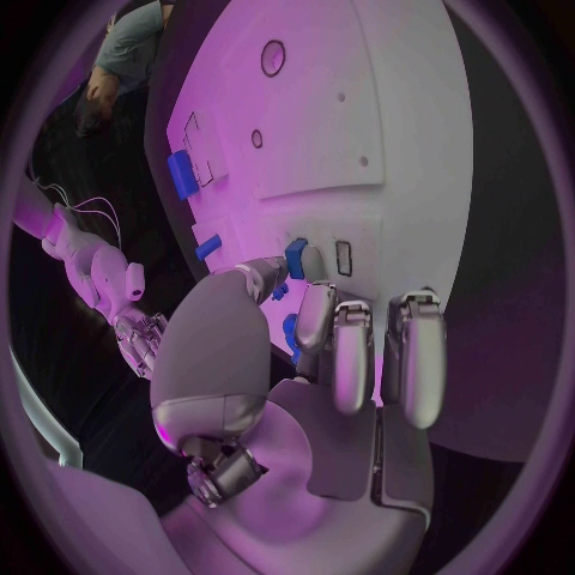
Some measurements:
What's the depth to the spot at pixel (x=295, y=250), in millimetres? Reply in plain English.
Measured from the camera, the spot at pixel (x=295, y=250) is 122 millimetres away.
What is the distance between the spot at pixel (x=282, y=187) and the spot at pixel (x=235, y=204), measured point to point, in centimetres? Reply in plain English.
The vector from the spot at pixel (x=282, y=187) to the spot at pixel (x=235, y=204) has a length of 8.3 centimetres.
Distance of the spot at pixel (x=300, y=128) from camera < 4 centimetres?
no
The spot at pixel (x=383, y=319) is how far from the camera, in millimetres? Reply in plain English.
The spot at pixel (x=383, y=319) sits 123 millimetres from the camera.
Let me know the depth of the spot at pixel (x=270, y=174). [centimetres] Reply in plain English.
The distance from the camera to the spot at pixel (x=270, y=174) is 11.6 centimetres.
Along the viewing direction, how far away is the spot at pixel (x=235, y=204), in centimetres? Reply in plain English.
The range from the camera to the spot at pixel (x=235, y=204) is 17.3 centimetres.
